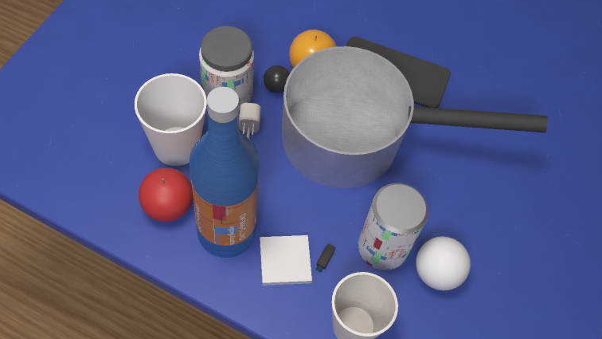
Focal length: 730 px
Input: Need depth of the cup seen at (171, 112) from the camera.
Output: Depth: 98.9 cm.
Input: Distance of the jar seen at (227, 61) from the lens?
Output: Maybe 94.3 cm.
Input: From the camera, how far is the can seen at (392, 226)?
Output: 83.6 cm, roughly.
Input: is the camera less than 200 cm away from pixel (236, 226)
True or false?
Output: true
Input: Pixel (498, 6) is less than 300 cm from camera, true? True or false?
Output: true
